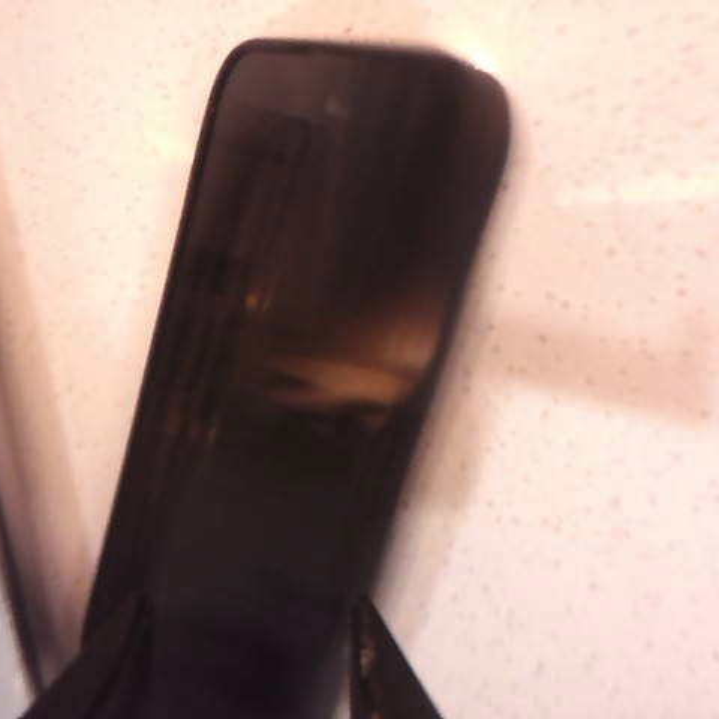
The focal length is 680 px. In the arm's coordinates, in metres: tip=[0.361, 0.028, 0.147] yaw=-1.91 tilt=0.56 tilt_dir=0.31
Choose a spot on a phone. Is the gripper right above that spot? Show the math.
Phone: pixel (349, 161)
Spot straight below the gripper: (360, 517)
Gap right in the image ≈ -0.004 m
Gap up in the image ≈ 0.071 m
Image right, in the arm's axes = (cos(yaw), sin(yaw)) = (cos(-1.91), sin(-1.91)) = (-0.333, -0.943)
Image up, in the arm's axes = (-sin(yaw), cos(yaw)) = (0.943, -0.333)
Move = gap right × image right + gap up × image up = -0.004 × (-0.333, -0.943) + 0.071 × (0.943, -0.333) = (0.068, -0.020) m
Target = tip + move = (0.361, 0.028) + (0.068, -0.020) = (0.429, 0.008) m
Distance to move = √(0.068² + (-0.020)²) = 0.071 m
Lined up (within 0.02 m)? 0.071 ≥ 0.02, so no
